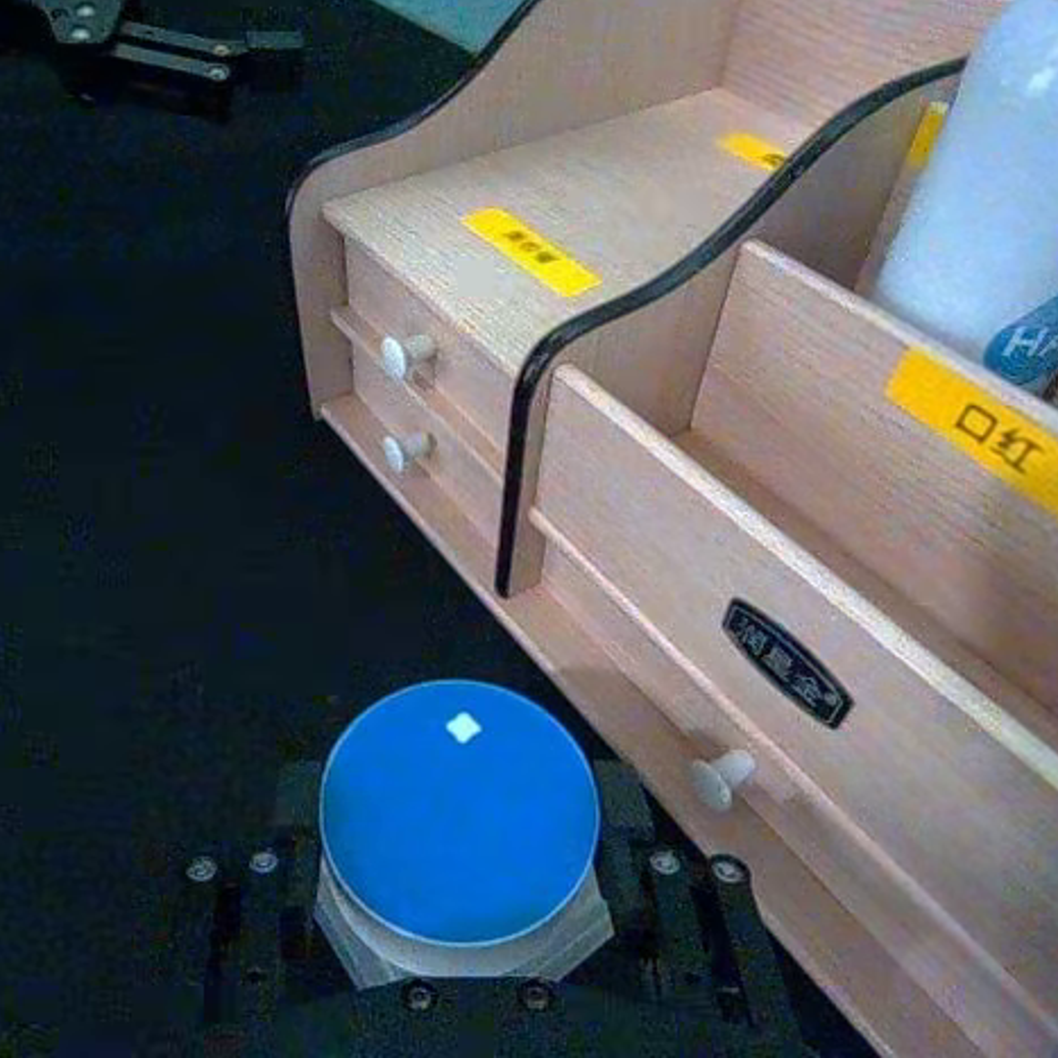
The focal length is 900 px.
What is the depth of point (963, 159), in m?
0.178
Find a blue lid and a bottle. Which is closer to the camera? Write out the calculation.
Blue lid: pixel (458, 796), depth ~ 15.3 cm
Bottle: pixel (1022, 229), depth ~ 17.3 cm
Comparison: 15.3 < 17.3
Closer: blue lid
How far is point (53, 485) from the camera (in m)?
0.306
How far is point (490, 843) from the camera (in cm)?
14.9
